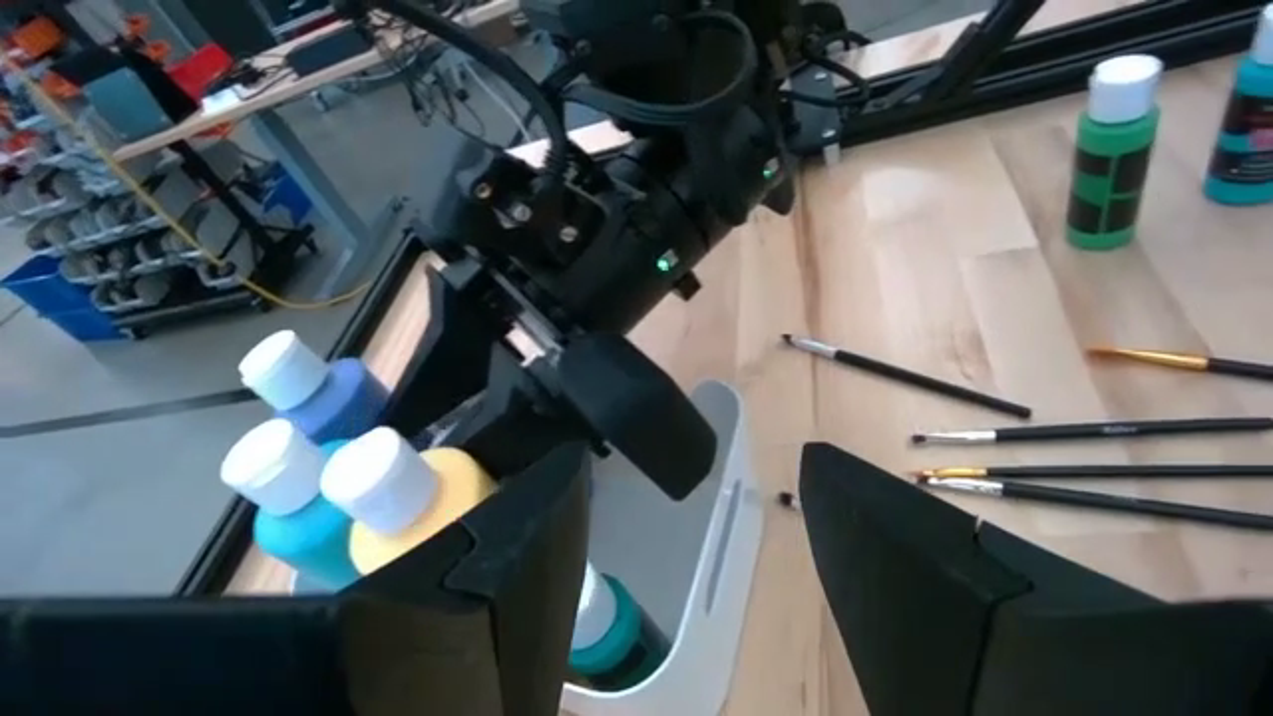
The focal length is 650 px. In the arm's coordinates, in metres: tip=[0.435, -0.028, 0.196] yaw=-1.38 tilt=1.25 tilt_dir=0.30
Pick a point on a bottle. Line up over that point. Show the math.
Bottle: pixel (1120, 118)
Where the gripper would land: below the image
Error right in the image ≈ 0.207 m
Error up in the image ≈ 0.247 m
Image right, in the arm's axes = (cos(yaw), sin(yaw)) = (cos(-1.38), sin(-1.38)) = (0.190, -0.982)
Image up, in the arm's axes = (-sin(yaw), cos(yaw)) = (0.982, 0.190)
Move = error right × image right + error up × image up = 0.207 × (0.190, -0.982) + 0.247 × (0.982, 0.190) = (0.282, -0.156) m
New position = tip + move = (0.435, -0.028) + (0.282, -0.156) = (0.717, -0.184) m
Length of the move = √(0.282² + (-0.156)²) = 0.322 m
Lined up before the move (within 0.02 m)? 0.322 ≥ 0.02, so no
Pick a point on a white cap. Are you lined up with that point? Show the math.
White cap: pixel (271, 466)
Where the gripper would land: below the image
Error right in the image ≈ -0.152 m
Error up in the image ≈ 0.070 m
Image right, in the arm's axes = (cos(yaw), sin(yaw)) = (cos(-1.38), sin(-1.38)) = (0.190, -0.982)
Image up, in the arm's axes = (-sin(yaw), cos(yaw)) = (0.982, 0.190)
Move = error right × image right + error up × image up = -0.152 × (0.190, -0.982) + 0.070 × (0.982, 0.190) = (0.040, 0.163) m
New position = tip + move = (0.435, -0.028) + (0.040, 0.163) = (0.475, 0.135) m
Length of the move = √(0.040² + 0.163²) = 0.168 m
Lined up (within 0.02 m)? 0.168 ≥ 0.02, so no
